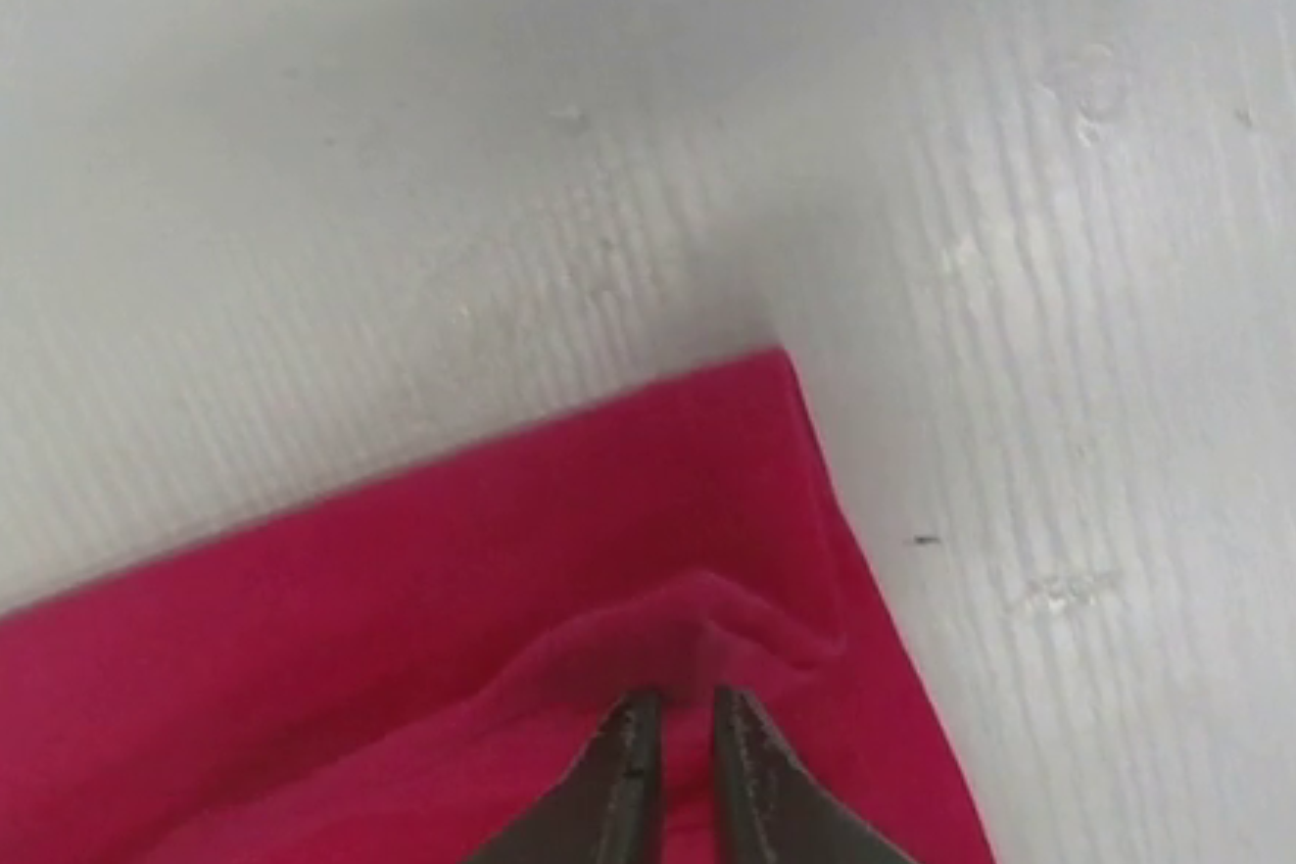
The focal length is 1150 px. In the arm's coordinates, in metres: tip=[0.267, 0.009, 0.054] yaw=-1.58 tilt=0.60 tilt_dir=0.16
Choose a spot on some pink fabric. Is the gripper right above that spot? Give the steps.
Pink fabric: at (283, 721)
Where the gripper would land: (714, 615)
Gap right in the image ≈ -0.077 m
Gap up in the image ≈ -0.023 m
Image right, in the arm's axes = (cos(yaw), sin(yaw)) = (cos(-1.58), sin(-1.58)) = (-0.009, -1.000)
Image up, in the arm's axes = (-sin(yaw), cos(yaw)) = (1.000, -0.009)
Move = gap right × image right + gap up × image up = -0.077 × (-0.009, -1.000) + (-0.023) × (1.000, -0.009) = (-0.022, 0.077) m
Target = tip + move = (0.267, 0.009) + (-0.022, 0.077) = (0.245, 0.086) m
Distance to move = √((-0.022)² + 0.077²) = 0.080 m
Lined up (within 0.02 m)? 0.080 ≥ 0.02, so no
